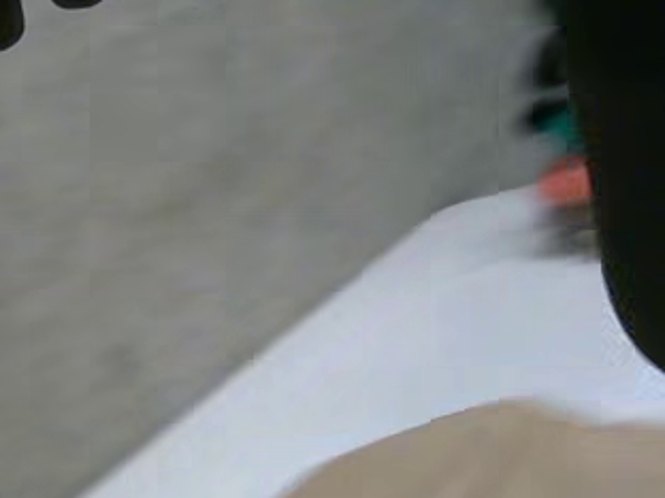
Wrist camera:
Input: What is the depth value of point (x=280, y=98) (centimeters)?
Output: Approximately 81.1 cm
Input: I'd like the distance from the camera to point (x=501, y=207). I need it in centimeters.
Output: Approximately 84.2 cm
Input: What's the camera depth reading for point (x=184, y=90) (centimeters)?
Output: Approximately 73.6 cm
Input: What's the camera's distance to point (x=376, y=184) (centimeters)?
Output: Approximately 88.8 cm
